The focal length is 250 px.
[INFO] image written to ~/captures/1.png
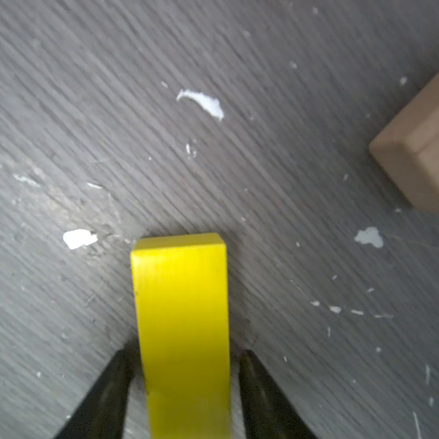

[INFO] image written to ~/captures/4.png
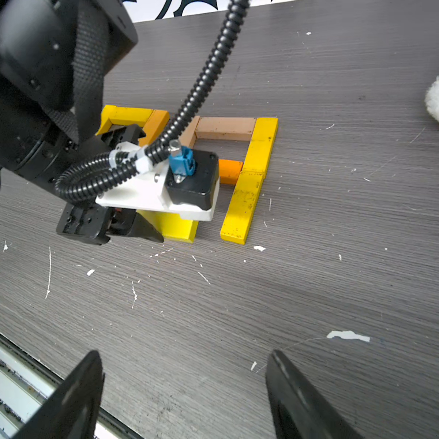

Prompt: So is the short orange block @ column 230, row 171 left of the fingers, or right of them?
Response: right

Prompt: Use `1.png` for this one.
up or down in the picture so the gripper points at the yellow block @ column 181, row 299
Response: up

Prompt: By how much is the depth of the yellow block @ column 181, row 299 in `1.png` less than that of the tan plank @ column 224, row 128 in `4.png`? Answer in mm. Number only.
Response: 279

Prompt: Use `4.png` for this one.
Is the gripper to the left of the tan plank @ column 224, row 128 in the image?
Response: yes

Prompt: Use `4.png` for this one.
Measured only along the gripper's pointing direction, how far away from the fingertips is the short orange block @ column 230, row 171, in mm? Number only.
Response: 253

